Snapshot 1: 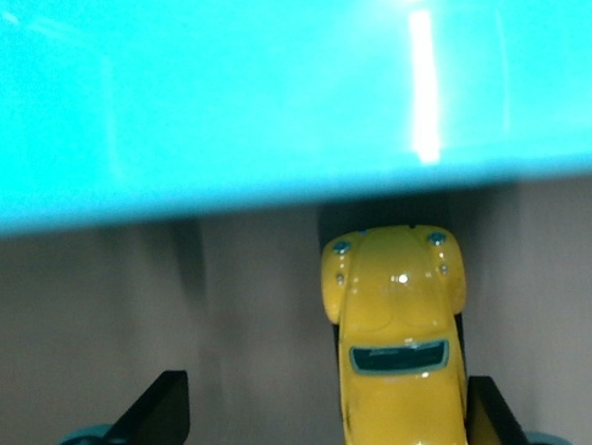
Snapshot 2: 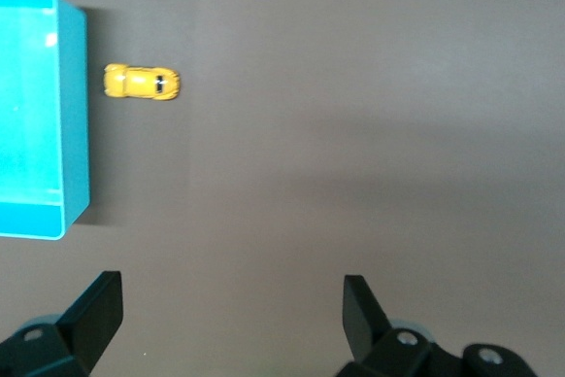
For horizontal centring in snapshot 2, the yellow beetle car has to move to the right.
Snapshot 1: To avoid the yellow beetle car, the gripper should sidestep left.
